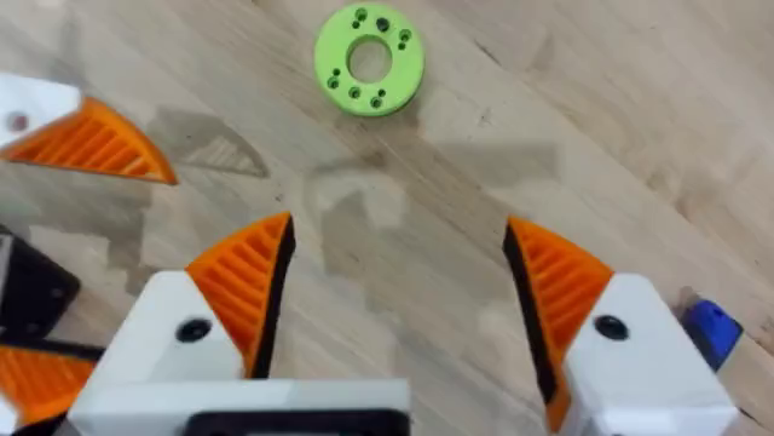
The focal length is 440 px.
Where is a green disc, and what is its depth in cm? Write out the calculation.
Pixel: (367, 22)
Endpoints: (315, 59), (423, 59)
Apparent span = 423 - 315 = 108 px
Physical span ≈ 8.8 cm
Depth = focal length · physical span / apparent span = 440 · 8.8 / 108 = 35.9 cm
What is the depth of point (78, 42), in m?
0.37
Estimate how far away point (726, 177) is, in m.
0.40
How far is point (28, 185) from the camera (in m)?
0.39
